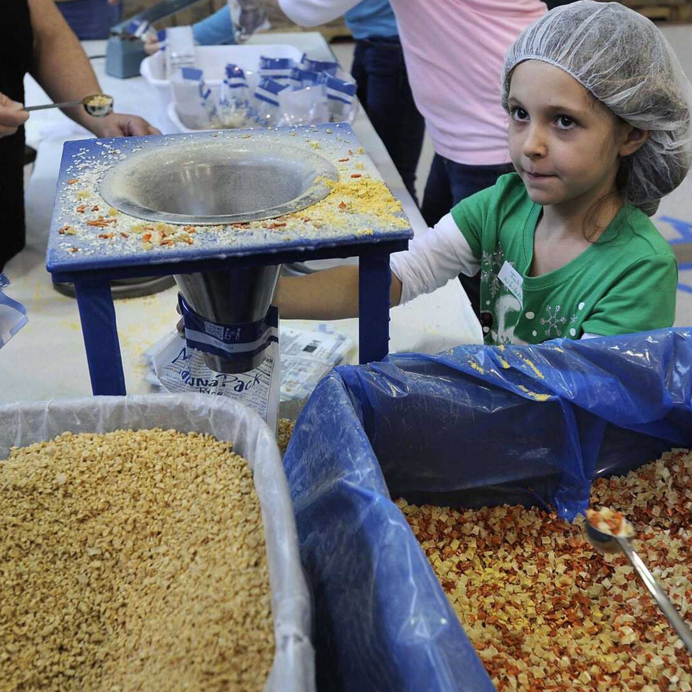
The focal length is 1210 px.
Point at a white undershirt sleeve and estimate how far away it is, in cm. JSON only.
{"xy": [433, 259], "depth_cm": 149.3}
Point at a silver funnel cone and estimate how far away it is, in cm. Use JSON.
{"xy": [222, 202], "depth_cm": 129.8}
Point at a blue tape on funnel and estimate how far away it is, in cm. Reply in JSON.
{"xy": [228, 333], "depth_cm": 122.0}
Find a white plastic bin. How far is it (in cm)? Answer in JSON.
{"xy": [214, 64], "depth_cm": 223.3}
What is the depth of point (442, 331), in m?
1.54
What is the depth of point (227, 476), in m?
1.05
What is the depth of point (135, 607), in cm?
101.0
